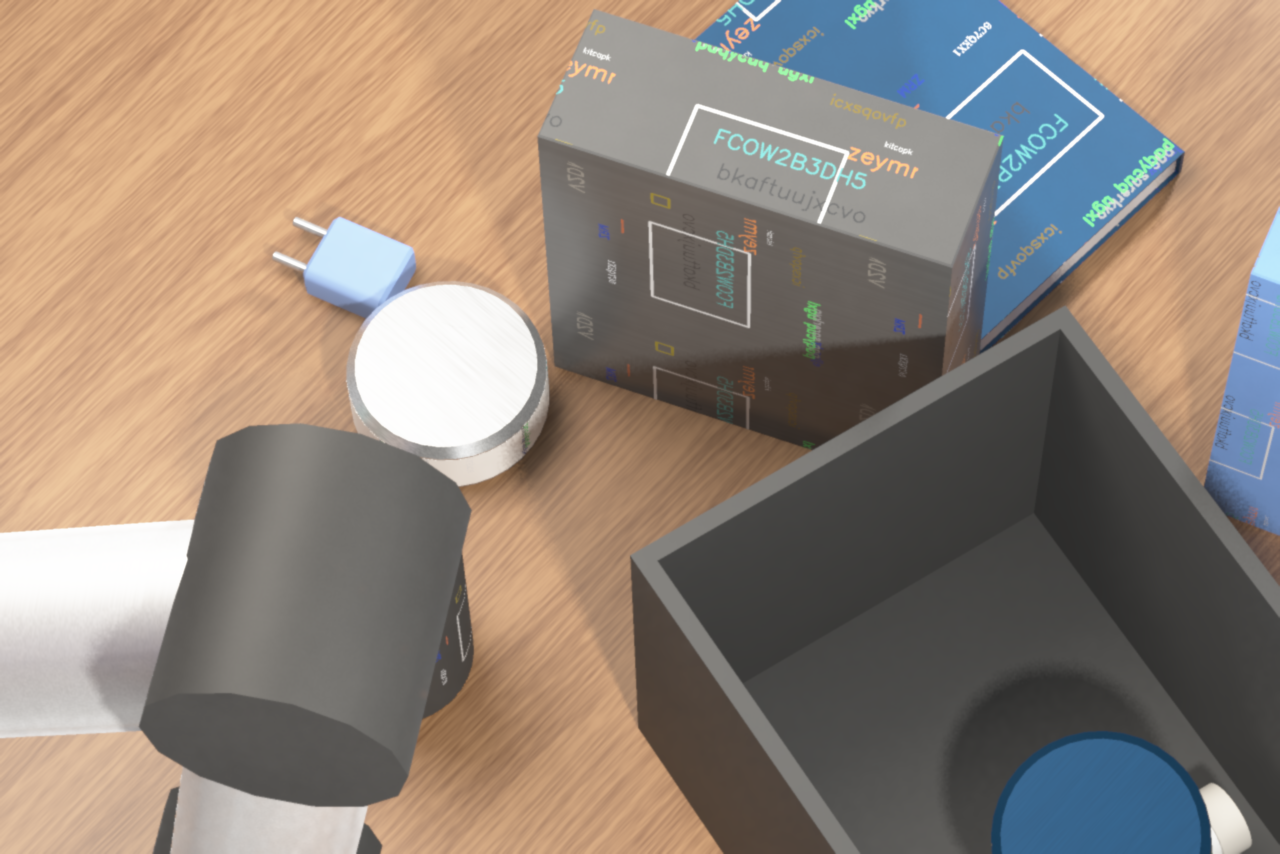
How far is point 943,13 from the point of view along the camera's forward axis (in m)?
1.969

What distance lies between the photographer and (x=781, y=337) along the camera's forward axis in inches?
71.32

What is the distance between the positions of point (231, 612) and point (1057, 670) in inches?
23.45

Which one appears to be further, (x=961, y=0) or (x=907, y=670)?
(x=961, y=0)

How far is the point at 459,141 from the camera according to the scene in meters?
1.965

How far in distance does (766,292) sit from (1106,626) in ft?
0.691

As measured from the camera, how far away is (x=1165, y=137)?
1.938 m

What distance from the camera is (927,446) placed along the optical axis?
174.6cm

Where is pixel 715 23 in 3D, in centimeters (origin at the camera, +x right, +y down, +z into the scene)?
(3.3, -17.9, 196.8)

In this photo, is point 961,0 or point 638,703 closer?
point 638,703

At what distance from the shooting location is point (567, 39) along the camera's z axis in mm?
1987

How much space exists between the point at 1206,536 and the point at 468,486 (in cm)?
34.8

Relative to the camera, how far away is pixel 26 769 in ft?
6.018

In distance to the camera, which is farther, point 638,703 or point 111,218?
point 111,218

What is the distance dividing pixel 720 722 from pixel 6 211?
1.491 feet

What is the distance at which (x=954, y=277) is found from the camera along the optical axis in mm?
1725

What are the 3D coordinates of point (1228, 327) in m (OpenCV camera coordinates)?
(0.254, -0.043, 1.917)
